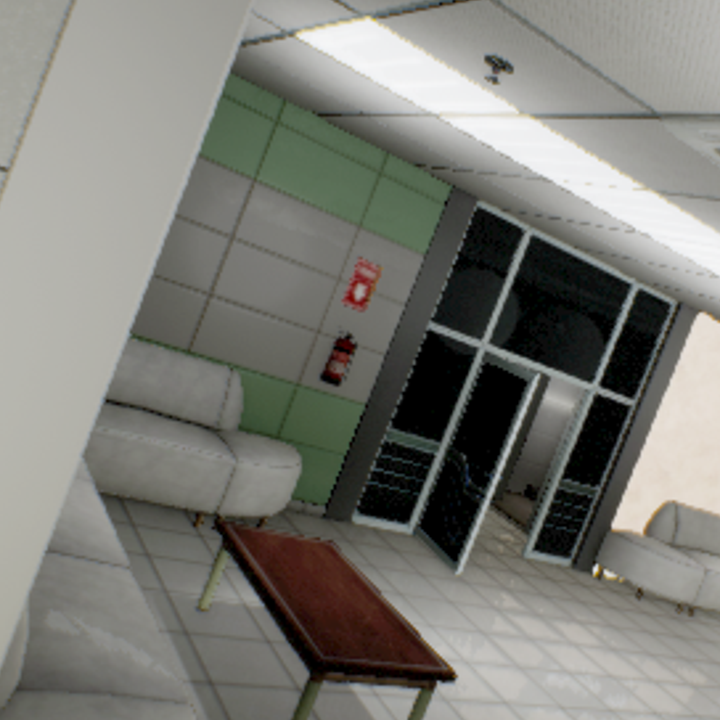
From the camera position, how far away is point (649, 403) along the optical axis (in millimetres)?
9354

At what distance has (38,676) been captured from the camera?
113 inches

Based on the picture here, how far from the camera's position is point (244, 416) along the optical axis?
7.46 metres

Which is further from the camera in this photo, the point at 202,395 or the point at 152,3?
the point at 202,395

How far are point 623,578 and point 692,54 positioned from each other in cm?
763

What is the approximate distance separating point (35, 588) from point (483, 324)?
562 cm

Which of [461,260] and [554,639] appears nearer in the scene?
[554,639]

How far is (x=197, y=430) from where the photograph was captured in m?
6.76

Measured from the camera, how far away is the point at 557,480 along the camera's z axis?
30.0 ft

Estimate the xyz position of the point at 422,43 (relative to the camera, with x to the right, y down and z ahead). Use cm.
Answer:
(31, -147, 392)

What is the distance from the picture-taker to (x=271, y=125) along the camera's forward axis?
6947 mm

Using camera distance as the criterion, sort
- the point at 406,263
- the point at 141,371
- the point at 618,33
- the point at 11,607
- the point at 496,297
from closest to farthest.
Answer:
the point at 11,607, the point at 618,33, the point at 141,371, the point at 406,263, the point at 496,297

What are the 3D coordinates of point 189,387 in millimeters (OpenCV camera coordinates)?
(-1283, 220, 6914)

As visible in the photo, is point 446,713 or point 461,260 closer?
point 446,713

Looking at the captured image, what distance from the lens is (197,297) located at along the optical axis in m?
7.05

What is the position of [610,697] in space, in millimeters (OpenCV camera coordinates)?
(1871, 2487, 6046)

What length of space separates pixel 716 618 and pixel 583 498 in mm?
2273

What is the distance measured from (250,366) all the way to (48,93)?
5778mm

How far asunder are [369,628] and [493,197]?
168 inches

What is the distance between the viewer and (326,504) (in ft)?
26.3

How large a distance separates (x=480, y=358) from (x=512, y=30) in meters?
5.27

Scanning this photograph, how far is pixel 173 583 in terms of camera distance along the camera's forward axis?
5446 millimetres

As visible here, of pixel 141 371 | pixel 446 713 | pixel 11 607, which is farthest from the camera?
pixel 141 371
